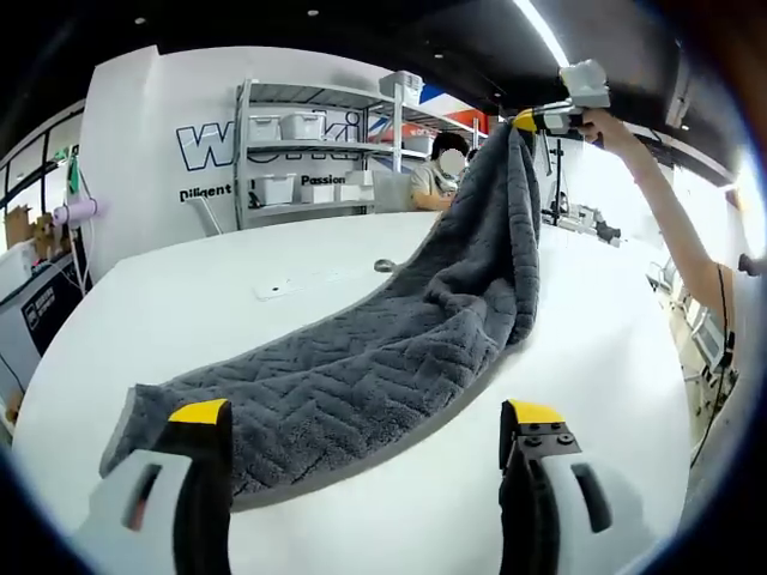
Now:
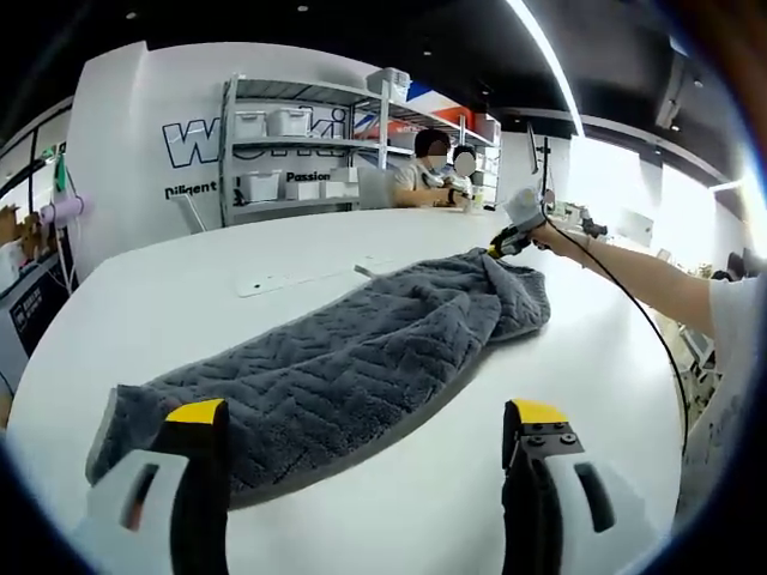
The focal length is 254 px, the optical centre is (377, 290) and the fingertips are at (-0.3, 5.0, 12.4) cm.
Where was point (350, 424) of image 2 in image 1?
[369, 428]
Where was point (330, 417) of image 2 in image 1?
[350, 420]
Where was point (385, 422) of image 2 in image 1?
[403, 426]
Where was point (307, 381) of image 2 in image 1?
[328, 384]
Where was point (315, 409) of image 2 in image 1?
[336, 412]
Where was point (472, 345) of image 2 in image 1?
[490, 351]
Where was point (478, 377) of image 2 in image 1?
[495, 383]
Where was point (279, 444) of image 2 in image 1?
[299, 446]
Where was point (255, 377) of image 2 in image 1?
[276, 380]
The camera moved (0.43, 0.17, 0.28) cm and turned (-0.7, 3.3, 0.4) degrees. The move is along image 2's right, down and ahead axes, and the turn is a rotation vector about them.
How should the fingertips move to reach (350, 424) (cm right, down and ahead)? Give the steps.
In image 1: (369, 428)
Lens distortion: too large to triangulate
Depth by eye ~ 13.4 cm
Right of the camera ~ -1.6 cm
Down from the camera ~ 7.9 cm
From the fingertips = (right, down, depth) - fingertips = (-1.6, 7.9, 13.4) - (-0.3, 5.0, 12.4) = (-1.3, 2.9, 1.0) cm
Between the fingers? no
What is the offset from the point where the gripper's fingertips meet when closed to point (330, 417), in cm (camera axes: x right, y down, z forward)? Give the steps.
In image 1: (350, 420)
Lens distortion: small
Corrected for the turn = (350, 420) rotated by (0.7, -3.3, -0.4) degrees = (336, 417)
Parallax in x = 336 - 330 = 6 px, too small to triangulate
Depth by eye ~ 13.4 cm
Right of the camera ~ -2.8 cm
Down from the camera ~ 7.5 cm
From the fingertips = (right, down, depth) - fingertips = (-2.8, 7.5, 13.4) - (-0.3, 5.0, 12.4) = (-2.5, 2.5, 1.0) cm
Between the fingers? no
